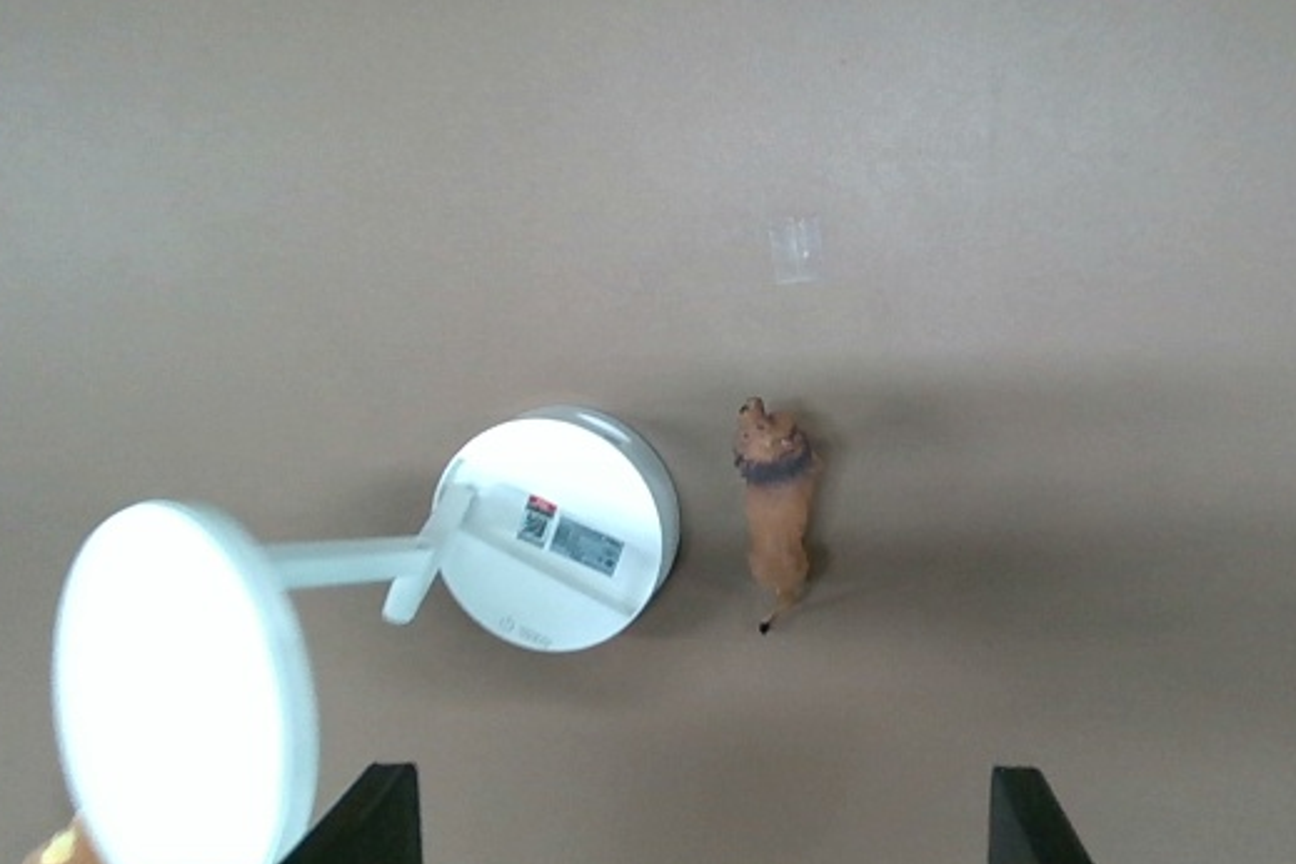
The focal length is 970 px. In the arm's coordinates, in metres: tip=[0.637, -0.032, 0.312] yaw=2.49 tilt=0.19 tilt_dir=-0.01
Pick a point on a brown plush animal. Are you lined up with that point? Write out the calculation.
Brown plush animal: at (775, 460)
Where the gripper would land: (845, 421)
Error right in the image ≈ -0.024 m
Error up in the image ≈ -0.002 m
Image right, in the arm's axes = (cos(yaw), sin(yaw)) = (cos(2.49), sin(2.49)) = (-0.795, 0.606)
Image up, in the arm's axes = (-sin(yaw), cos(yaw)) = (-0.606, -0.795)
Move = error right × image right + error up × image up = -0.024 × (-0.795, 0.606) + (-0.002) × (-0.606, -0.795) = (0.020, -0.013) m
Goal = tip + move = (0.637, -0.032) + (0.020, -0.013) = (0.657, -0.045) m
Distance to move = √(0.020² + (-0.013)²) = 0.024 m
Lined up (within 0.02 m)? 0.024 ≥ 0.02, so no
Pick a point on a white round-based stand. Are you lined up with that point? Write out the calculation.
White round-based stand: at (181, 675)
Where the gripper would land: (845, 421)
Error right in the image ≈ -0.167 m
Error up in the image ≈ -0.024 m
Image right, in the arm's axes = (cos(yaw), sin(yaw)) = (cos(2.49), sin(2.49)) = (-0.795, 0.606)
Image up, in the arm's axes = (-sin(yaw), cos(yaw)) = (-0.606, -0.795)
Move = error right × image right + error up × image up = -0.167 × (-0.795, 0.606) + (-0.024) × (-0.606, -0.795) = (0.147, -0.082) m
Goal = tip + move = (0.637, -0.032) + (0.147, -0.082) = (0.784, -0.114) m
Distance to move = √(0.147² + (-0.082)²) = 0.168 m
Lined up (within 0.02 m)? 0.168 ≥ 0.02, so no
